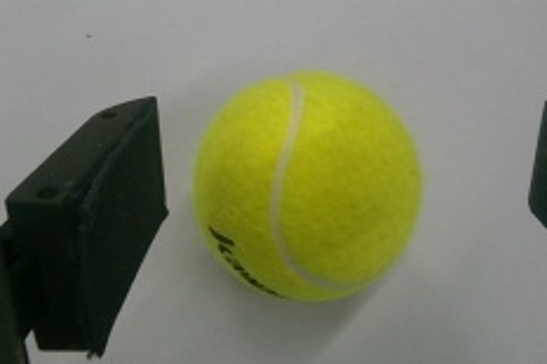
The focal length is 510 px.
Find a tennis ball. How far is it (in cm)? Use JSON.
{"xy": [306, 184], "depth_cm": 12.2}
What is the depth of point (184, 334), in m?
0.16
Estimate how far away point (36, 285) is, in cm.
6.7
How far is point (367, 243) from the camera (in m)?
0.13
